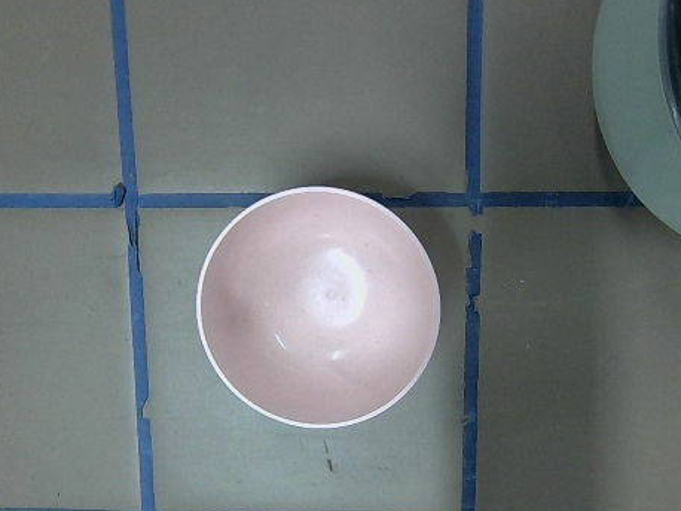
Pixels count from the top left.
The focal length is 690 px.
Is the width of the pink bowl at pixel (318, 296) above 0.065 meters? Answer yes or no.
Yes

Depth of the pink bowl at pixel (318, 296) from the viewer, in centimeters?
47.8 centimeters

